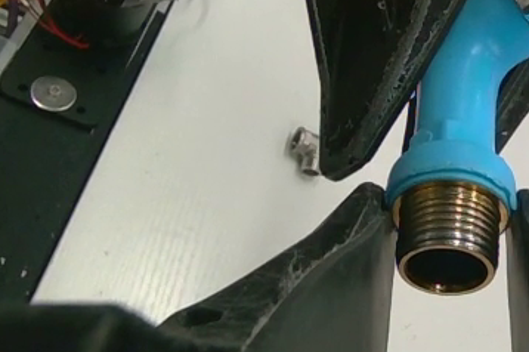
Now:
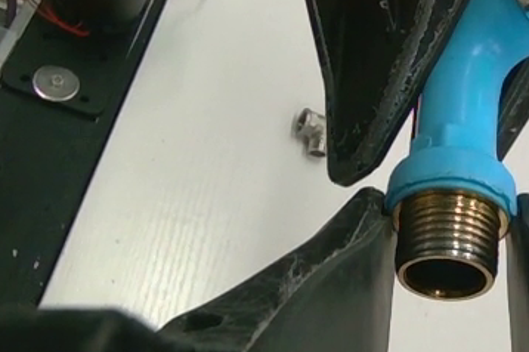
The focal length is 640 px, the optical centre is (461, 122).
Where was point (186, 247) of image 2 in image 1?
[176, 261]
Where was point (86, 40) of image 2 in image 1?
[85, 52]
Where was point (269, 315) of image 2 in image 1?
on the gripper
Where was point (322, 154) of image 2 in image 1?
[315, 172]
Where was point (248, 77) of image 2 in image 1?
[244, 94]
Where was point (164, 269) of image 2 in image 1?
[153, 282]
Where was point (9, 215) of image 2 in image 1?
out of view
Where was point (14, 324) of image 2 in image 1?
on the gripper
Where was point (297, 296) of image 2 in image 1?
on the gripper
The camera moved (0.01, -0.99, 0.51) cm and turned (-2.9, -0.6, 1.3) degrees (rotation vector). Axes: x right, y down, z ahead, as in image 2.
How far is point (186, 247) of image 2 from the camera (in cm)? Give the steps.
Same point in image 1: (176, 261)
Lens distortion: small
Without the rotation = (176, 261) rotated by (2.9, 0.6, -1.3) degrees = (190, 233)
Disparity in y = 233 - 247 = -14 px
Pixels from centre = 233 - 122 = 111 px
Depth = (focal length * move down - pixels from centre * move ahead) / disparity = (640 * (-0.99) - 111 * 0.51) / (-14) = (-633.6 - 56.61) / (-14) = -690.21 / (-14) = 49.3 cm
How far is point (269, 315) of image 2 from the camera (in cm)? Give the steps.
Same point in image 1: it moves with the camera, so can't triangulate
Depth: about 7.4 cm
